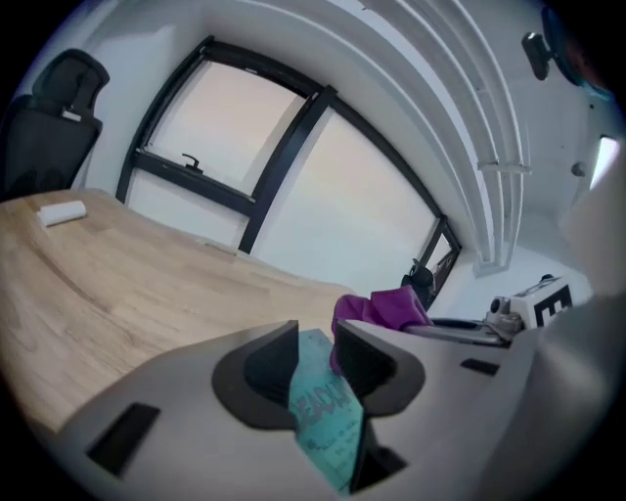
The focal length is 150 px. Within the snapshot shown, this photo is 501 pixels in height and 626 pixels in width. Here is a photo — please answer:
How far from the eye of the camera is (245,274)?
1.373 ft

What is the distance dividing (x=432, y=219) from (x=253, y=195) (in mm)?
1777

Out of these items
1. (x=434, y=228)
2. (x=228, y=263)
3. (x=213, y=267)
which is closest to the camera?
(x=213, y=267)

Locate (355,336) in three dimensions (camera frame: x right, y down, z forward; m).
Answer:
(0.026, 0.054, 0.083)

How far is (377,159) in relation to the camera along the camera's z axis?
3.151 ft

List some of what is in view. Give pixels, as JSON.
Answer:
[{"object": "teal cover", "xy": [323, 416]}]

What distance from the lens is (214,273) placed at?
0.34 m

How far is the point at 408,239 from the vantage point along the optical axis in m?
1.31

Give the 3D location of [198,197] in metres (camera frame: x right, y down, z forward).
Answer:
(-0.646, -0.298, 0.674)

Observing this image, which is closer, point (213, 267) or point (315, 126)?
point (213, 267)

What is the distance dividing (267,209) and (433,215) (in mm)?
1707

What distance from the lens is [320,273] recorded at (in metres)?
1.10

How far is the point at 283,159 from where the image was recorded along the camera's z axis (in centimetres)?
70.1

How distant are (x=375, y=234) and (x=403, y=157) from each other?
2.239 ft

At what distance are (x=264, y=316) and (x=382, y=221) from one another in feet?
3.77

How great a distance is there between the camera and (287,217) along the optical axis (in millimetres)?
900

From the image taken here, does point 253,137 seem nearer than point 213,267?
No

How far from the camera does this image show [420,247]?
141.7 cm
